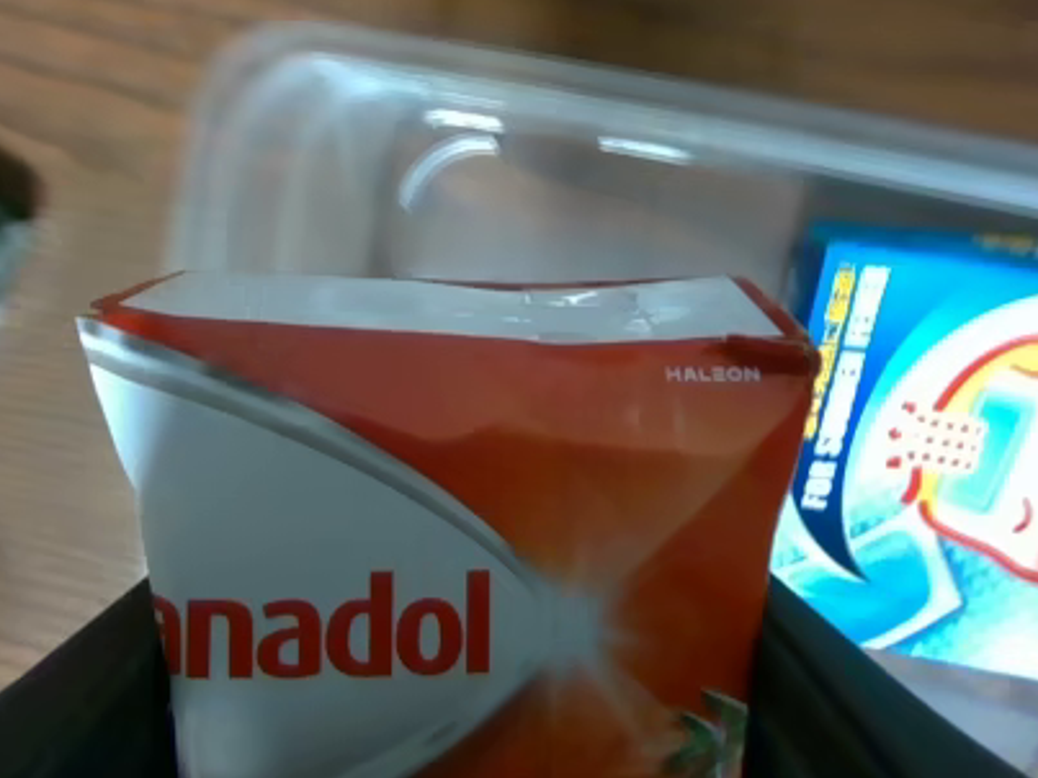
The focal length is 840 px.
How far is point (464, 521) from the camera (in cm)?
7.3
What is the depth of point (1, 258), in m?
0.238
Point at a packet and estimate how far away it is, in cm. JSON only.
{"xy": [459, 472], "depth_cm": 7.2}
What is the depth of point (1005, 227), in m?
0.214
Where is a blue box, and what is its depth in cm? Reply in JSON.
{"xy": [1036, 529], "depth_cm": 20.3}
